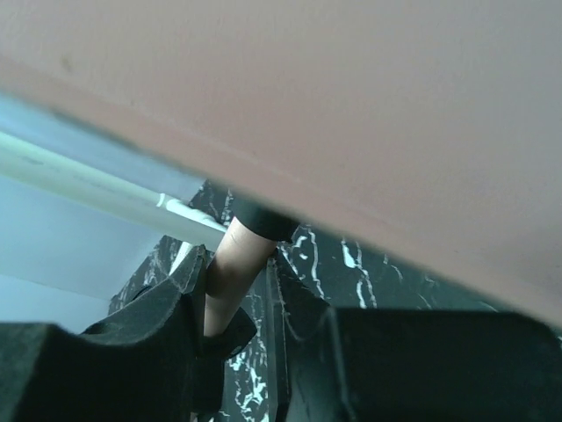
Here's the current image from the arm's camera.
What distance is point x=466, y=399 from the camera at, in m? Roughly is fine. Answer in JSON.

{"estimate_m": 0.03}

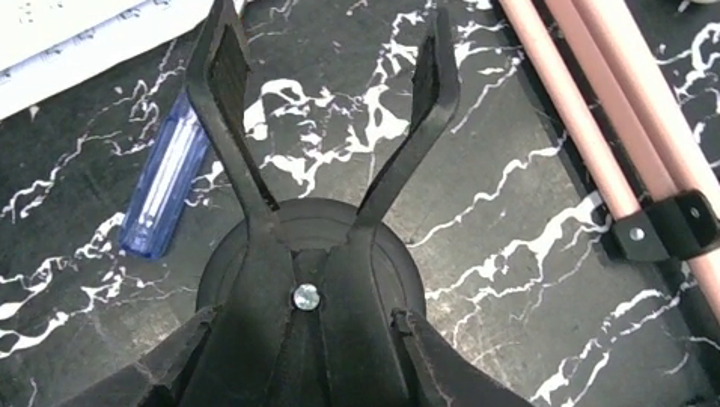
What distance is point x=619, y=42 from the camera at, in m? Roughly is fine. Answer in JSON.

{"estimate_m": 0.31}

